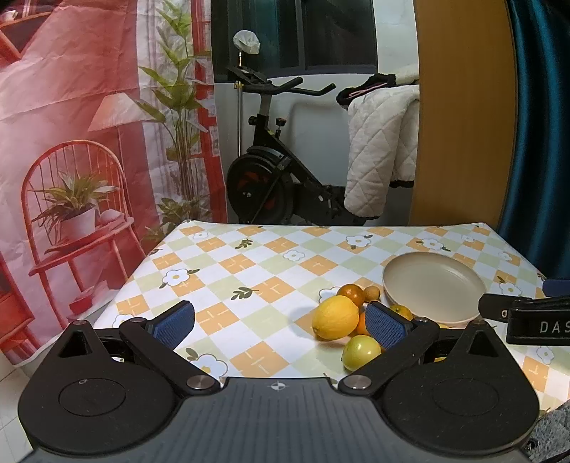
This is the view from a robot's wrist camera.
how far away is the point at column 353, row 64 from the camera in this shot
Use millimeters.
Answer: about 1225 millimeters
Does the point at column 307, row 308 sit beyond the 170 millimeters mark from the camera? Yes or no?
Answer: yes
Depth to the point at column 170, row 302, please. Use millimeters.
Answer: about 417 millimeters
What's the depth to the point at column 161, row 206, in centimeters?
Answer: about 100.0 centimeters
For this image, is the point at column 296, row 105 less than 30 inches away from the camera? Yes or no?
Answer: no
